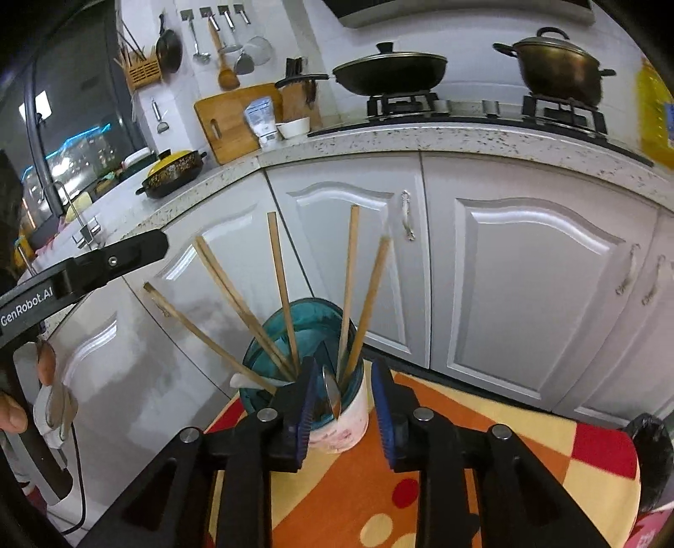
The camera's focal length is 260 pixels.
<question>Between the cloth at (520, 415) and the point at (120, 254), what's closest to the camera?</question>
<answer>point at (120, 254)</answer>
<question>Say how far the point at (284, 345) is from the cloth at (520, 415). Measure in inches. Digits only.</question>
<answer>11.3</answer>
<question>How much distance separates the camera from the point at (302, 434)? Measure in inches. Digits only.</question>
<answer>2.9</answer>
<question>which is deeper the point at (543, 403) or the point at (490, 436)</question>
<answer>point at (543, 403)</answer>
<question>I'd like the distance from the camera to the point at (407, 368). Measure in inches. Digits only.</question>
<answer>33.6</answer>
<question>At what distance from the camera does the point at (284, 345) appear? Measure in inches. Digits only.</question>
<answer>10.7</answer>
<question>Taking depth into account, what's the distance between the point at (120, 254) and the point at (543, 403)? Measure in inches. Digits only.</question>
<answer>35.4</answer>
